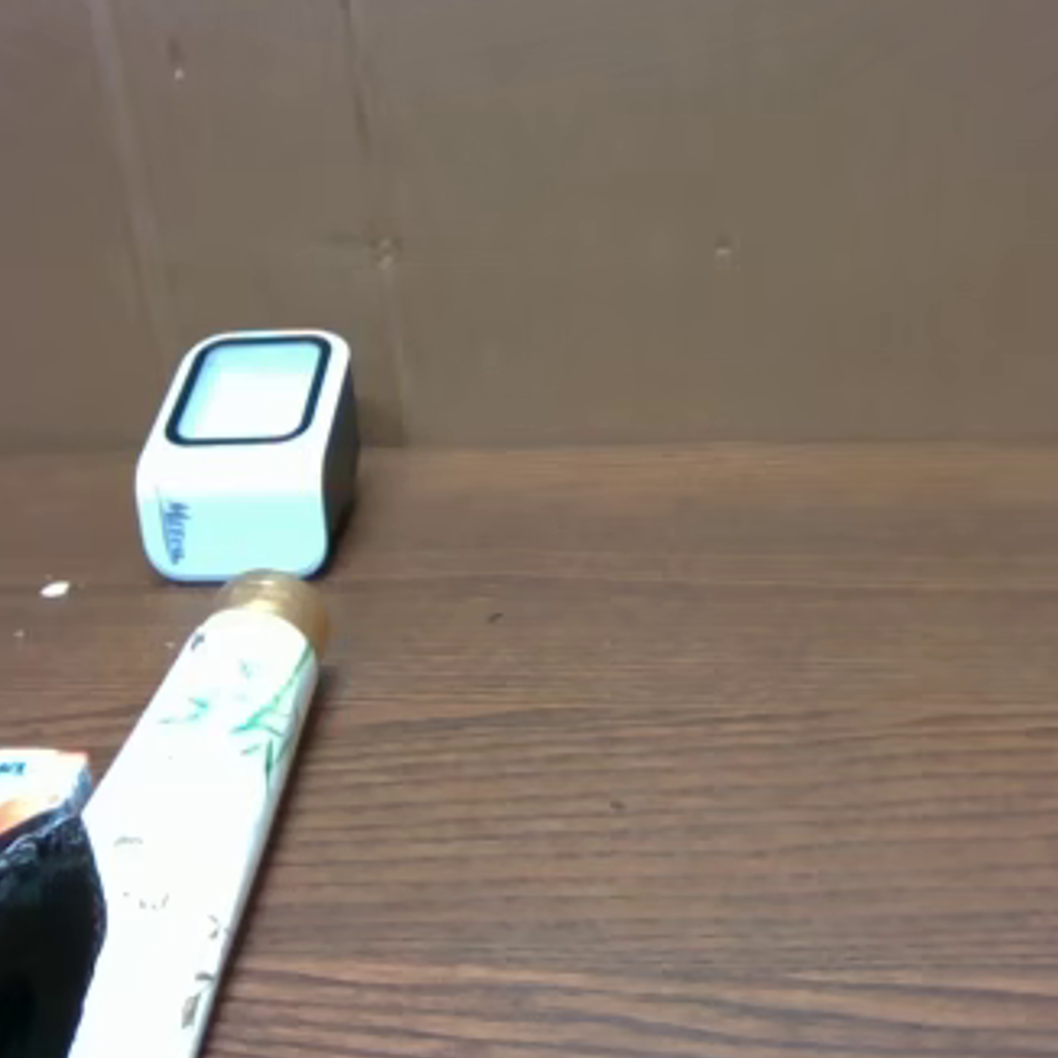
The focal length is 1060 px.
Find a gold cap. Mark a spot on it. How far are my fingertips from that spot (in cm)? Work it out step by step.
Where the fingertips would meet: at (598, 871), depth ≈ 9.5 cm
Gold cap: at (274, 592), depth ≈ 42.3 cm
Ahead = object depth - fingertip depth = 42.3 - 9.5 = 32.8 cm
Right of the fingertips ≈ -13.1 cm
Down from the fingertips ≈ 0.8 cm
Distance = √(ahead² + right² + down²) = √(32.8² + (-13.1)² + 0.8²) = 35.3 cm
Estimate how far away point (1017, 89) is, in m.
0.54
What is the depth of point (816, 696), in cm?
41.3
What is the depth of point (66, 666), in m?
0.46
